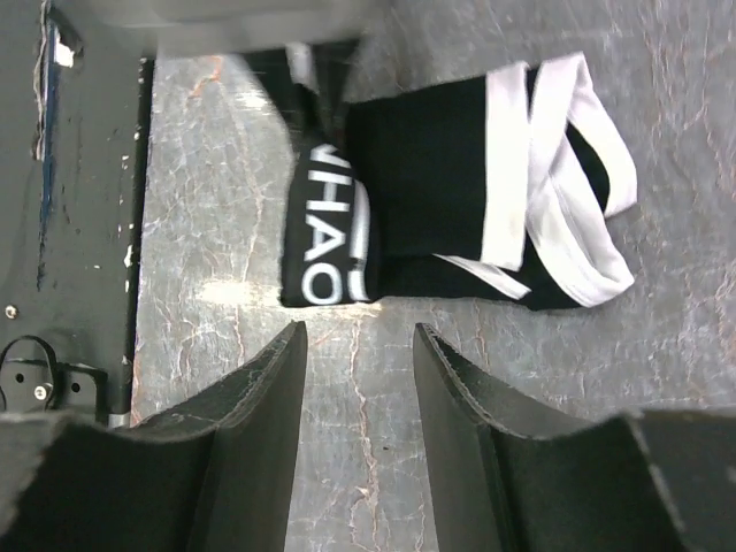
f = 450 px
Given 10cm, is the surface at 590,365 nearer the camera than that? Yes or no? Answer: no
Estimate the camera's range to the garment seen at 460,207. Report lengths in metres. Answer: 0.209m
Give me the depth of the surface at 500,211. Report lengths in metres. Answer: 0.203m
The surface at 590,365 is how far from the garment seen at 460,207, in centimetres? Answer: 10.7cm
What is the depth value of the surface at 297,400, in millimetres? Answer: 135mm
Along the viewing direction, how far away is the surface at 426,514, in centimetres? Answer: 24.9cm
